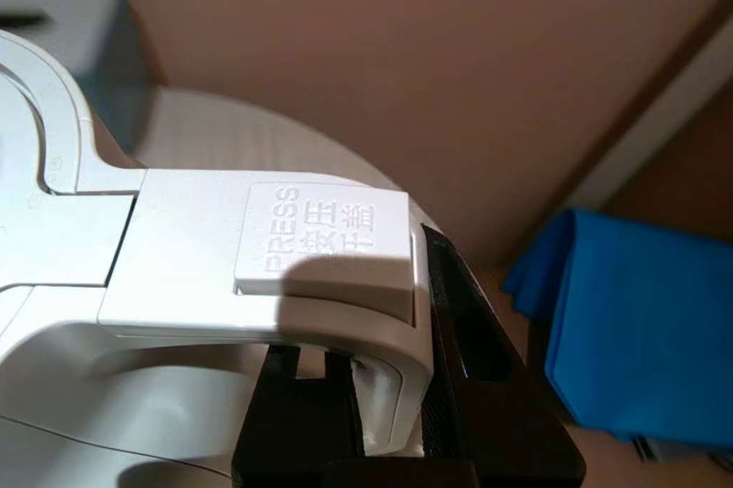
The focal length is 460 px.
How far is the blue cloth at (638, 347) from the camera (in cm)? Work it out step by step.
Actual span ≈ 24.2 cm
Opposite edges: (618, 437), (665, 229)
Span in the image = √((665 - 618)² + (437 - 229)²) = 213 px
Distance = focal length · actual span / span in the image = 460 · 24.2 / 213 = 52.3 cm
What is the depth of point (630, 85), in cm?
44.2
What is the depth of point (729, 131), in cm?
44.8
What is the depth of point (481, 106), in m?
0.455
